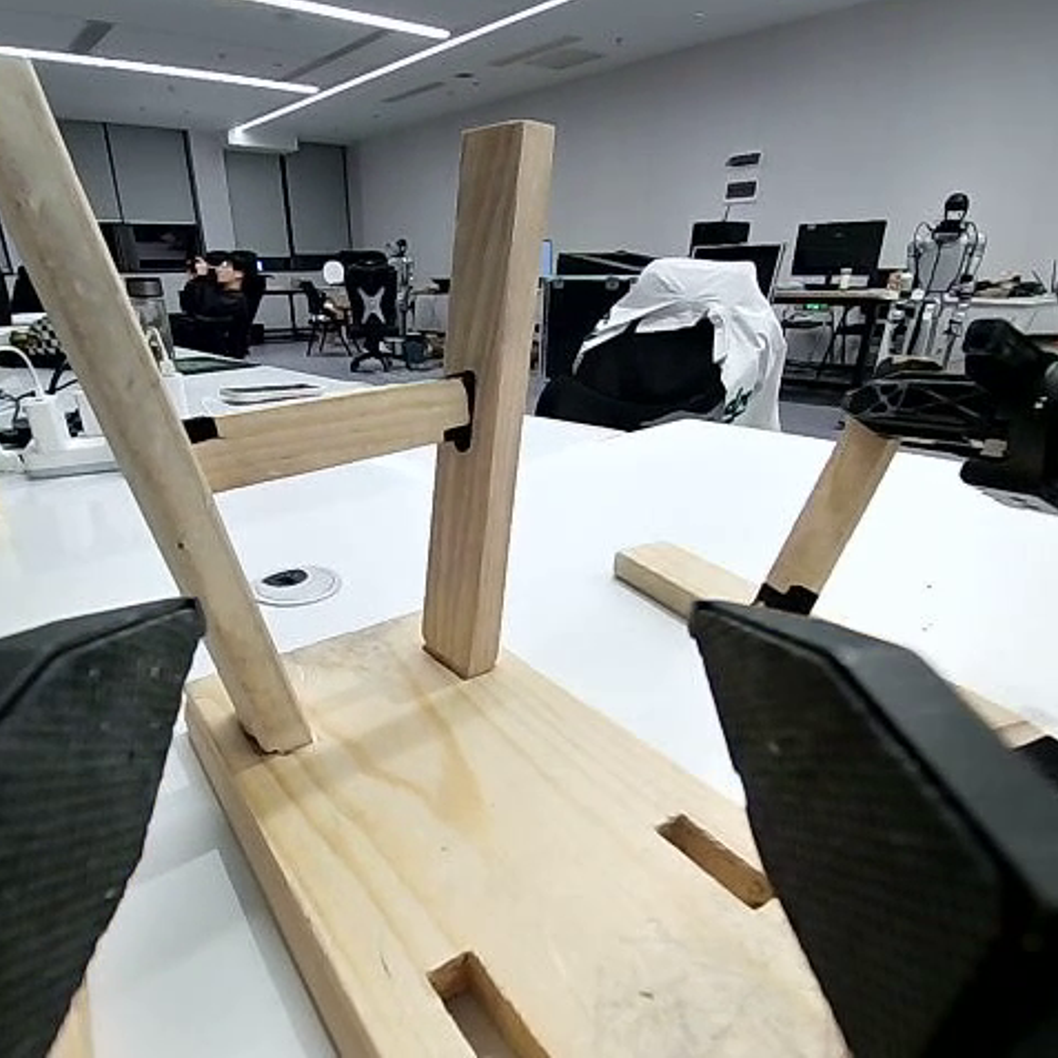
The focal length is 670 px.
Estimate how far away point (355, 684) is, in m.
0.280
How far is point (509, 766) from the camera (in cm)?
23.3
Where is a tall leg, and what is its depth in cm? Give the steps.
Position in the image: (504, 182)
Edges: (464, 677), (510, 124)
Apparent size = √((510 − 464)² + (677 − 124)²) = 555 px
Actual size ≈ 20.5 cm
Depth = focal length × actual size / apparent size = 670 × 20.5 / 555 = 24.7 cm
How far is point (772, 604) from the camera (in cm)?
33.7
